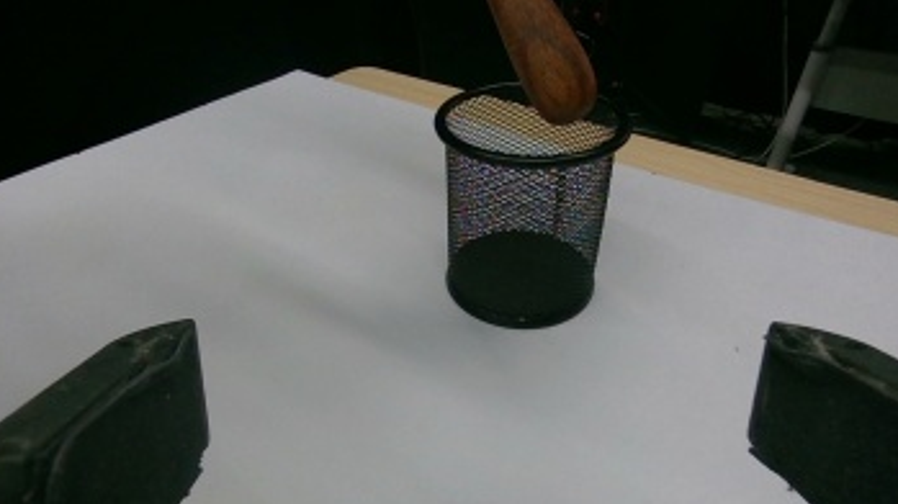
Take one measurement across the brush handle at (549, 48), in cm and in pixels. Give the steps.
Physical span ≈ 2.5 cm
Edge pixels: (516, 65), (576, 36)
Span in the image = √((576 − 516)² + (65 − 36)²) = 67 px
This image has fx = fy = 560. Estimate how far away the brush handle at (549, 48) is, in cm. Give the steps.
Distance from the camera = focal length × physical span / span in the image = 560 × 2.5 / 67 = 20.9 cm
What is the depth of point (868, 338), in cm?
27.5
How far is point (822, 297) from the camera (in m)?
0.298
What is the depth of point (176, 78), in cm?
89.3
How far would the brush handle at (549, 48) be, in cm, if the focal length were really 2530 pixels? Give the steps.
Distance from the camera = focal length × physical span / span in the image = 2530 × 2.5 / 67 = 94.4 cm
